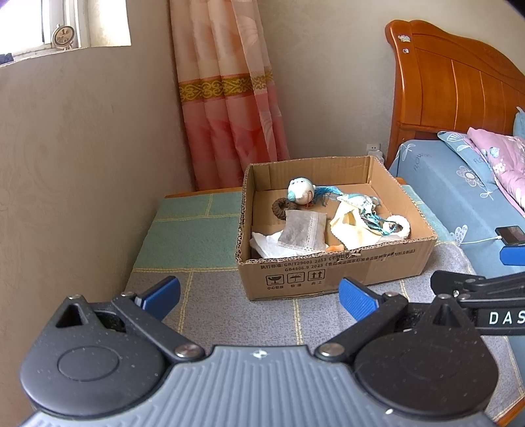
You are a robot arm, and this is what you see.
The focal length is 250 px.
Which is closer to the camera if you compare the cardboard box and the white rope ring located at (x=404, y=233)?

the white rope ring

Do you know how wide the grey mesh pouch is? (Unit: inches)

2.4 inches

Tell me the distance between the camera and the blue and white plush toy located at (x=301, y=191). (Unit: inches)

15.8 inches

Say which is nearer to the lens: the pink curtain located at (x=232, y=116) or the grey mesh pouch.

the grey mesh pouch

